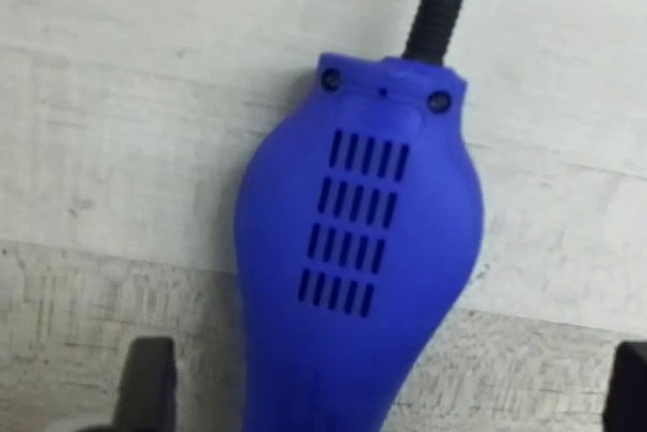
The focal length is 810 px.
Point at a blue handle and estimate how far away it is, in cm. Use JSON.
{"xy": [357, 222], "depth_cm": 16.9}
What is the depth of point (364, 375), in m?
0.180
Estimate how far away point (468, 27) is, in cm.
19.7
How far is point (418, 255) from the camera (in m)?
0.171
